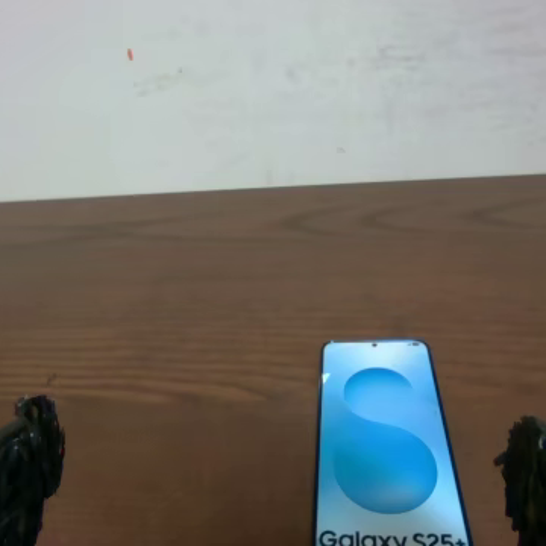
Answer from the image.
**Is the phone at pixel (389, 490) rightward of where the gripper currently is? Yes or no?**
yes

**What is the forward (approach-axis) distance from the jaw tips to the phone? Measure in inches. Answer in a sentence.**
Along the gripper's pointing direction, the phone lies ahead of the fingertips by 4.2 in.

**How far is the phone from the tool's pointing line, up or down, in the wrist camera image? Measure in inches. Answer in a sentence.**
According to the wrist camera, the phone sits relative to the claw's center line at 5.5 in down.

